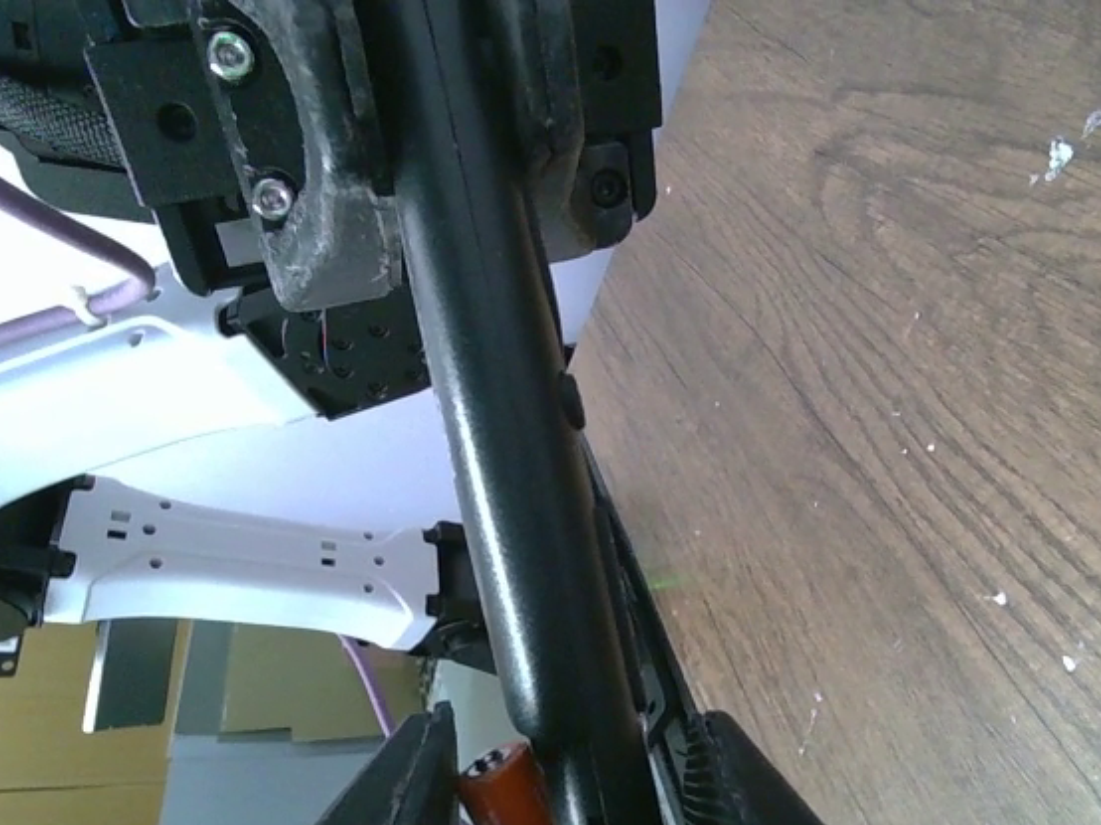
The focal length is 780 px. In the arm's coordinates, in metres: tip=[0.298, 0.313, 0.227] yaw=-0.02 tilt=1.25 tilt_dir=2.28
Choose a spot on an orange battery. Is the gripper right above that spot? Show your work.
Orange battery: at (501, 790)
Going straight down, the gripper lands at: (601, 757)
Gap right in the image ≈ 0.003 m
Gap up in the image ≈ -0.004 m
Image right, in the arm's axes = (cos(yaw), sin(yaw)) = (cos(-0.02), sin(-0.02)) = (1.000, -0.020)
Image up, in the arm's axes = (-sin(yaw), cos(yaw)) = (0.020, 1.000)
Move = gap right × image right + gap up × image up = 0.003 × (1.000, -0.020) + (-0.004) × (0.020, 1.000) = (0.003, -0.004) m
New position = tip + move = (0.298, 0.313) + (0.003, -0.004) = (0.301, 0.309) m
Length of the move = √(0.003² + (-0.004)²) = 0.005 m
Lined up (within 0.02 m)? 0.005 < 0.02, so yes
